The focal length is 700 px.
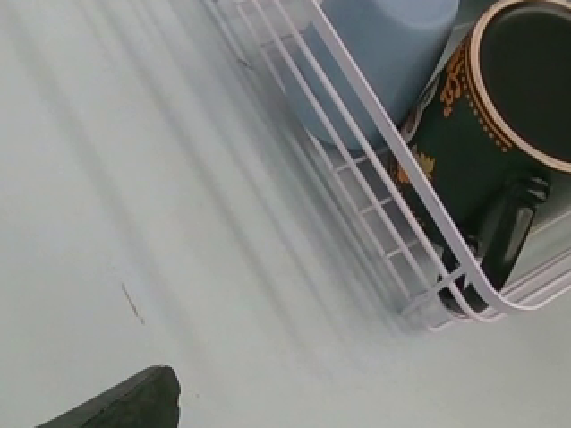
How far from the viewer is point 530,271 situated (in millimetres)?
440

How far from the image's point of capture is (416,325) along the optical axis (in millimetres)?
408

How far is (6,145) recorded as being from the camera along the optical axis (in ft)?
1.280

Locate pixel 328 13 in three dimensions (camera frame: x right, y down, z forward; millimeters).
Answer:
(22, -97, 358)

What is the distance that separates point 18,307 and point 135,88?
140 mm

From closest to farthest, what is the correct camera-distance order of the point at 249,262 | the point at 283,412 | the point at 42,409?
the point at 42,409
the point at 283,412
the point at 249,262

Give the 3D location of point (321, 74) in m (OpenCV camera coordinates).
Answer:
(0.019, -0.070, 0.365)

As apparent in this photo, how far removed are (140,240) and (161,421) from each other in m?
0.251

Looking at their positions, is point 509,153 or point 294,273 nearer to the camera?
point 509,153

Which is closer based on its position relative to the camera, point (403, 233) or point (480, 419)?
point (480, 419)

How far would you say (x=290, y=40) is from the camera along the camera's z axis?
18.30 inches

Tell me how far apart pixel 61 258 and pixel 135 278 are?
1.45 inches

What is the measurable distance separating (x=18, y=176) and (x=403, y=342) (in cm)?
22.5

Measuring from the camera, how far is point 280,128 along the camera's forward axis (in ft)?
1.434

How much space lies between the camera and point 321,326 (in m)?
0.392

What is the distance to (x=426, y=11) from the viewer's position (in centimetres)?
33.4

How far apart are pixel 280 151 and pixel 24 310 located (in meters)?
0.167

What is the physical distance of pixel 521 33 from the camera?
0.342m

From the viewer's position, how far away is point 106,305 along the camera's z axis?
0.368 metres

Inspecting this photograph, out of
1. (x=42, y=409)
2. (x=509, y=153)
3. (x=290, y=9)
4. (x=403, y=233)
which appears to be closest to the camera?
(x=509, y=153)

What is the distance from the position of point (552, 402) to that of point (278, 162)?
0.224m

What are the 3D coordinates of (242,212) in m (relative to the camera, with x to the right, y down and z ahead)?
(-0.023, 0.000, 0.408)
